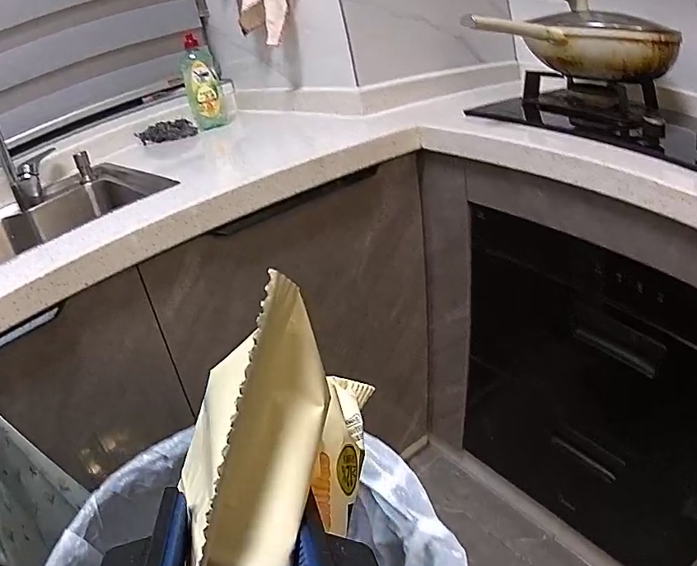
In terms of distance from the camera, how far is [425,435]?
3.911 feet

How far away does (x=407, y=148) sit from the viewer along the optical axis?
82.4 cm

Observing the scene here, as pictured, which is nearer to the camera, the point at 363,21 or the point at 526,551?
the point at 363,21

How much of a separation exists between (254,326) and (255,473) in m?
0.655

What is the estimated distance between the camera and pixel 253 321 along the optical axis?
73.8 cm

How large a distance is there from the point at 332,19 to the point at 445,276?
1.693 feet

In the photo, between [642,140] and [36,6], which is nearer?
[642,140]

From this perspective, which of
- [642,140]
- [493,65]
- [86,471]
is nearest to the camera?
[86,471]

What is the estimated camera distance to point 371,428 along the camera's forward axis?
3.379 ft

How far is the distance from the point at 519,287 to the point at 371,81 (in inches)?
17.81

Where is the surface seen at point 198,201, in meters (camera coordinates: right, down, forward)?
(-0.181, -0.105, 0.615)

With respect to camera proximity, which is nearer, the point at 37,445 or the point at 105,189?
the point at 37,445

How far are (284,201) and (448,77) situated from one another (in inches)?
22.10

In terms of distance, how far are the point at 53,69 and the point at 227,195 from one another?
2.250 feet

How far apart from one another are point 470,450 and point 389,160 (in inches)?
26.60

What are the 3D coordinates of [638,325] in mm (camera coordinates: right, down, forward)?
(432, 40, 665)

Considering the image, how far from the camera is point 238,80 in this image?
1174mm

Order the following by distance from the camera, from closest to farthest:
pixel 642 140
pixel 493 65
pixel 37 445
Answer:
pixel 37 445, pixel 642 140, pixel 493 65

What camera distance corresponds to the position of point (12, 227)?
2.806 ft

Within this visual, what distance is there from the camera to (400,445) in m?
1.127

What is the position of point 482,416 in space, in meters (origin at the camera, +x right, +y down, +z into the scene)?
(0.291, 0.268, 1.037)

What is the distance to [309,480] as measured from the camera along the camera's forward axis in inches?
4.02

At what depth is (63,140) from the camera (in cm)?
98.0
